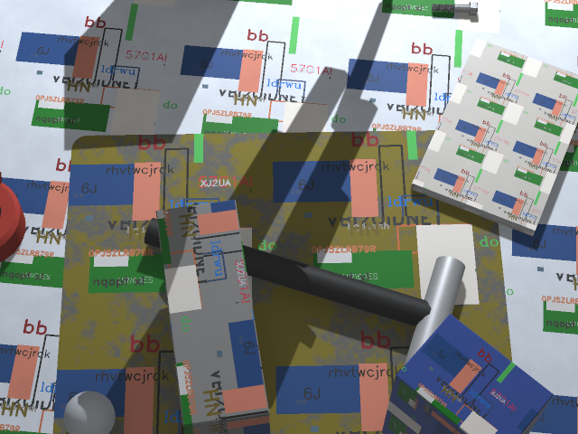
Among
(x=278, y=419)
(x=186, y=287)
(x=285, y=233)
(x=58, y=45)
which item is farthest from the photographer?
(x=58, y=45)

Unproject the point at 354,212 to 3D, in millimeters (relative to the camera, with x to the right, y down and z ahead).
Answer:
(61, -5, 1155)

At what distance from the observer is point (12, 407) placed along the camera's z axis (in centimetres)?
107.2

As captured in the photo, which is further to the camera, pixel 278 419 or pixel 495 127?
pixel 495 127

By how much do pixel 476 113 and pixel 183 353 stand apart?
0.46 meters

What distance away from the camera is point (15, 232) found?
3.658ft

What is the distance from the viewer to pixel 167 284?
2.897ft

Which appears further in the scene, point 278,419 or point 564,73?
point 564,73

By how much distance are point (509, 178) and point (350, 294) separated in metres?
0.19

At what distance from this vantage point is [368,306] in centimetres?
109.3

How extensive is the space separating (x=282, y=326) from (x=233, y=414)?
268mm

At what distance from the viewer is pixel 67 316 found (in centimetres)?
110.9

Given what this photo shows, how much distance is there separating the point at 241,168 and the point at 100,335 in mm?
208

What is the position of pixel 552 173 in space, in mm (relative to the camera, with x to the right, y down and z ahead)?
(246, -41, 1160)

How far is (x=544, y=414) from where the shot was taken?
1.07 meters

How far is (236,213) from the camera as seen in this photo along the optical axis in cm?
90.8

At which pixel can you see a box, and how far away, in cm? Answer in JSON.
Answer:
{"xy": [212, 321], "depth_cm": 87.1}

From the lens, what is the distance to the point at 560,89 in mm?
1199

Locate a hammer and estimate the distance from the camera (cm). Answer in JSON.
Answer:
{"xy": [358, 289], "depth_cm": 109.3}
